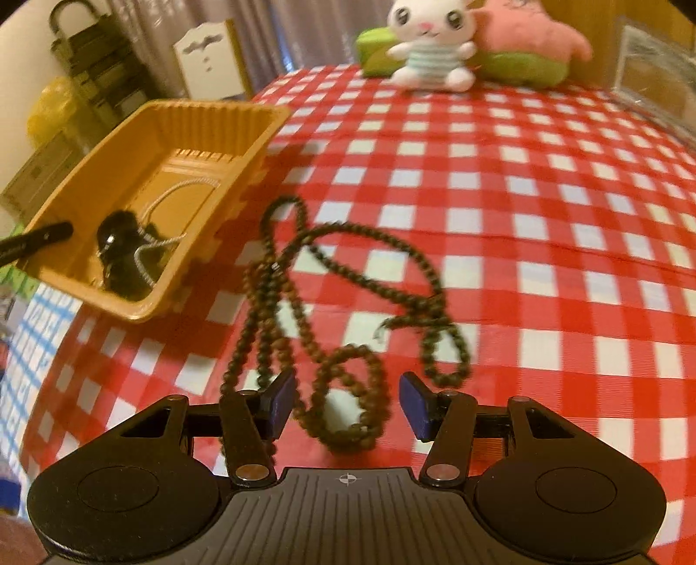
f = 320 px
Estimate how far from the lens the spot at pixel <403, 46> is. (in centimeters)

34.7 cm

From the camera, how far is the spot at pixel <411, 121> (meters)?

0.341 m

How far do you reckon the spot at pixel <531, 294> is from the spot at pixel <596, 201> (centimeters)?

14.1 cm

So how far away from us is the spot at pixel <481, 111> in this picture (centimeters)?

33.5 cm

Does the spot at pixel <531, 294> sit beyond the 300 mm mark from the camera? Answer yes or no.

no

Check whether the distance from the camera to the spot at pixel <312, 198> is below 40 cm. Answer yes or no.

yes

